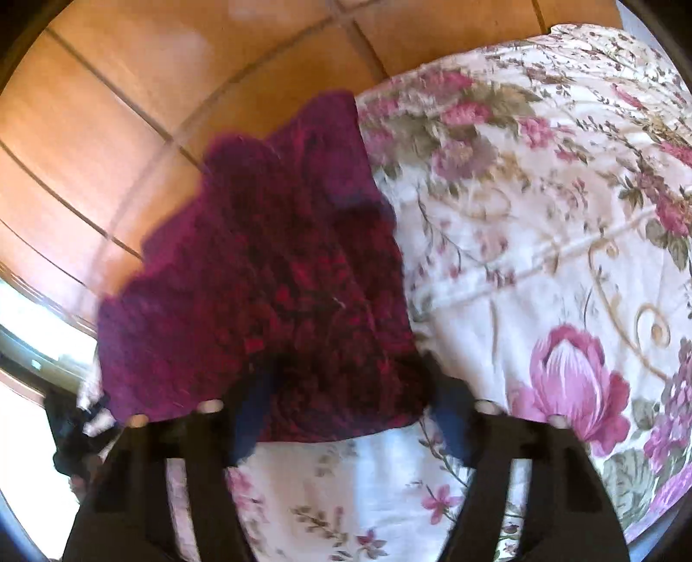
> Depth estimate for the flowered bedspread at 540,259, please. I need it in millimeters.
114 mm from the camera.
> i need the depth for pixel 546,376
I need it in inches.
Around 3.5 in.
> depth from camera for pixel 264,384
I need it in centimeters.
9.7 cm from the camera.
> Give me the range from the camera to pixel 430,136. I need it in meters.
Looks like 0.209 m.
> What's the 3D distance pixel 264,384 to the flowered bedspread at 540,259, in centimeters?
Straight line: 14.7 cm.
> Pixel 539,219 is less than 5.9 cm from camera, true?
no
